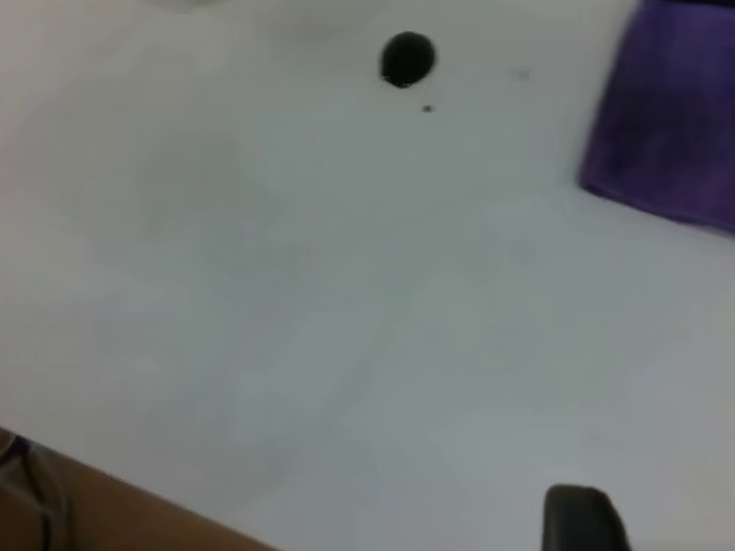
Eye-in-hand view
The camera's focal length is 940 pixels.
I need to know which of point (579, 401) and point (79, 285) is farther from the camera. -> The farther one is point (79, 285).
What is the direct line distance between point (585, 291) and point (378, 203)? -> 4.6 inches or so.
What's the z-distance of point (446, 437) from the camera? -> Its depth is about 18.0 inches.
